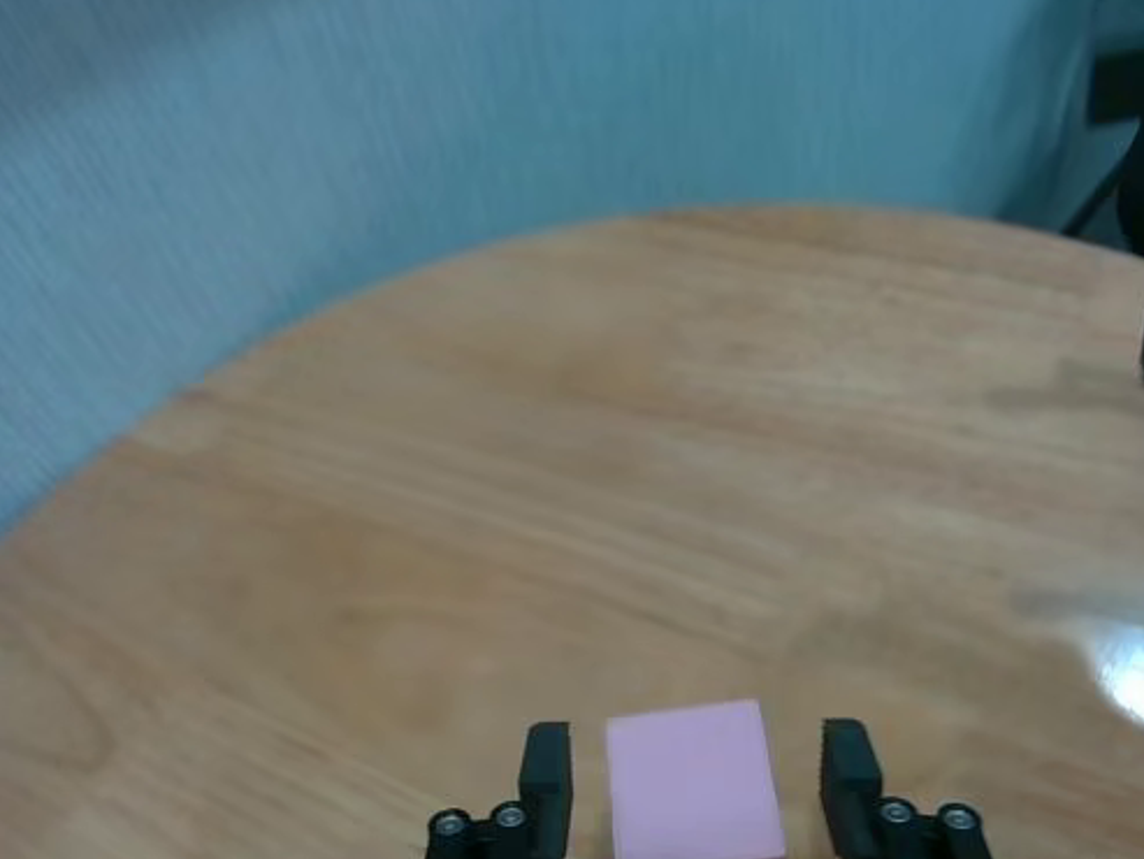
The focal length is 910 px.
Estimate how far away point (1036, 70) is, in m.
1.01
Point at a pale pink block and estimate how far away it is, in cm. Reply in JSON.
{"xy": [699, 832], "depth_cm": 15.9}
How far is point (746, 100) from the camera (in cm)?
60.9
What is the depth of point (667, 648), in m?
0.28
